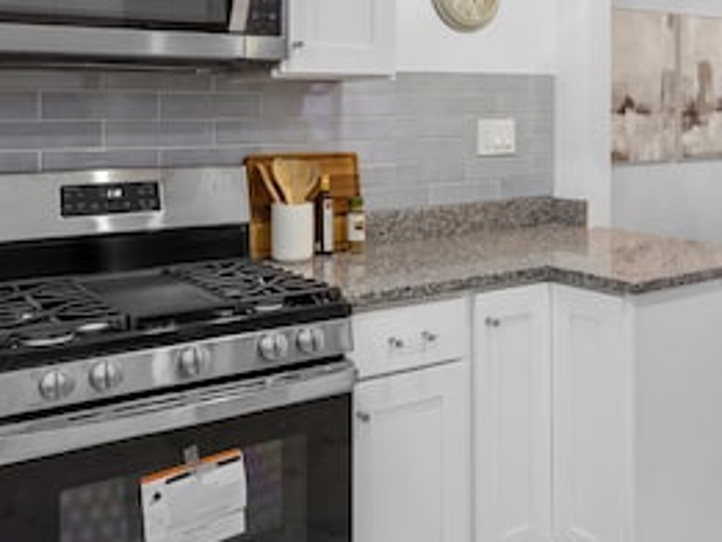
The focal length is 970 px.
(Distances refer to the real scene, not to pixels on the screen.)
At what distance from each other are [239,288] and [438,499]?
0.73 meters

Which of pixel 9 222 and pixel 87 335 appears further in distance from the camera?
pixel 9 222

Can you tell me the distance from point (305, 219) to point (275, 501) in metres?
0.90

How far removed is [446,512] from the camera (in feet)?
8.18

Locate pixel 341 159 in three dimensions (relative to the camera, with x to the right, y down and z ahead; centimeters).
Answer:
(-5, -34, 295)

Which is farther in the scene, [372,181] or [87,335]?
[372,181]

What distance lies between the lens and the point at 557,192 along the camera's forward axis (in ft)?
11.5

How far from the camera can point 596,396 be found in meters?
2.52

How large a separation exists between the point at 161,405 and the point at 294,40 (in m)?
1.06

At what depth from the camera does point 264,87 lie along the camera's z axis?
9.31 feet

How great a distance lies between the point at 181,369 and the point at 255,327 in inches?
7.0

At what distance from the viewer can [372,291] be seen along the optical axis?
7.50 feet

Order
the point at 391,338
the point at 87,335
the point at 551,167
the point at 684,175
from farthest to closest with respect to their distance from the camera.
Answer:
the point at 684,175, the point at 551,167, the point at 391,338, the point at 87,335

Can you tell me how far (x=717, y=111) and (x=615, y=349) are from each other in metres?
3.91

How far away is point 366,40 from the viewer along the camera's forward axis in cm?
267

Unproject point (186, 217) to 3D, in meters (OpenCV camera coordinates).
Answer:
(-0.46, -0.15, 2.64)

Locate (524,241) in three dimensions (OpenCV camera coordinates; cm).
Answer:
(52, -9, 305)

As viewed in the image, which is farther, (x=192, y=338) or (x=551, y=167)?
(x=551, y=167)

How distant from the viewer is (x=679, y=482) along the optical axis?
2559 millimetres

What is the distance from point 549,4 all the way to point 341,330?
1.81 metres

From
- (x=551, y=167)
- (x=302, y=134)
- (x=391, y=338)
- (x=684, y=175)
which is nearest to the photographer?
(x=391, y=338)

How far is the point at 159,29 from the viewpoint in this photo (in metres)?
2.29

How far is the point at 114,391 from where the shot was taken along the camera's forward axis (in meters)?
1.92
